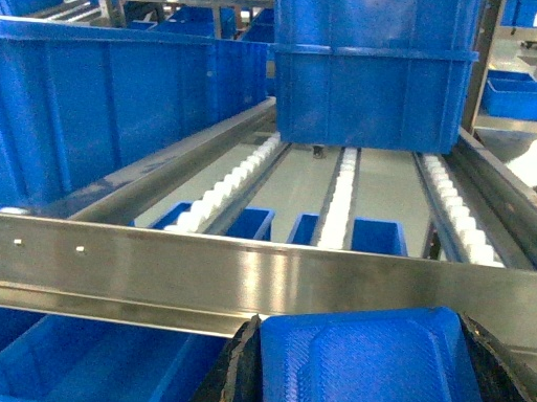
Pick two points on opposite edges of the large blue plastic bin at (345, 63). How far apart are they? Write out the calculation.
Physical size ≈ 32.6 cm
Edges: (275, 61), (471, 67)
Apparent size = √((471 - 275)² + (67 - 61)²) = 196 px
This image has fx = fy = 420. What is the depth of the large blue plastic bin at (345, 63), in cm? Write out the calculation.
Depth = focal length · physical size / apparent size = 420 · 32.6 / 196 = 69.9 cm
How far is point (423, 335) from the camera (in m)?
0.087
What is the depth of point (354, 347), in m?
0.083
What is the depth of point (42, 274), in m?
0.381
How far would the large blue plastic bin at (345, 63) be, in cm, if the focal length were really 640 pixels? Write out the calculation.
Depth = focal length · physical size / apparent size = 640 · 32.6 / 196 = 106.4 cm
